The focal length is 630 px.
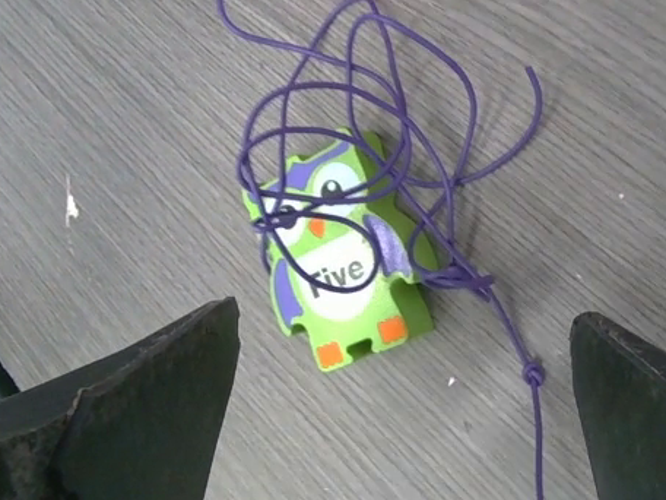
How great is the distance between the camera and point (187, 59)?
258mm

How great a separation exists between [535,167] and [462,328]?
0.055m

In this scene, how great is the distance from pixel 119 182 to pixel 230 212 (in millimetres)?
64

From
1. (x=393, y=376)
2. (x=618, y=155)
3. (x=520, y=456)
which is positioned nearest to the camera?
(x=618, y=155)

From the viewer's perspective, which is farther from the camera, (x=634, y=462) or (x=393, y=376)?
(x=393, y=376)

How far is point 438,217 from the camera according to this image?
0.201 metres

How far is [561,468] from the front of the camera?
0.596ft

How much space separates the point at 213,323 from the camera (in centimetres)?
13.9

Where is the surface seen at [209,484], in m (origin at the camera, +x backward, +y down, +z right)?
(-0.264, 0.095, -0.049)

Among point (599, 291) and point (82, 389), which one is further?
point (599, 291)

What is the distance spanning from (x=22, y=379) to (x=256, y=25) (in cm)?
21.5

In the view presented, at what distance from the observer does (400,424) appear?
0.212 m

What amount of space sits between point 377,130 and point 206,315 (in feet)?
0.327

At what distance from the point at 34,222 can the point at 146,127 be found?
0.290 feet

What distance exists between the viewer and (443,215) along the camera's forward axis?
0.200m

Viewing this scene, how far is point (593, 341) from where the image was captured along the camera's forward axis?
0.124m

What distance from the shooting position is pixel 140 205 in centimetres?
27.8

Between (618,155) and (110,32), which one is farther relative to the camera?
(110,32)

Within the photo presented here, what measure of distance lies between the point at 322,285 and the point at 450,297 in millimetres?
41

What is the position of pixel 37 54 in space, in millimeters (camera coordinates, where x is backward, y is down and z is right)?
(-312, -91, -136)

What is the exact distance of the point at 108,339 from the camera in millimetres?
294

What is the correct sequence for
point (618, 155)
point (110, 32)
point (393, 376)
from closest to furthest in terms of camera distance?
point (618, 155) → point (393, 376) → point (110, 32)

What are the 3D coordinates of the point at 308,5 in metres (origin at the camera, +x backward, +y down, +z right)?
(-0.224, -0.086, -0.008)
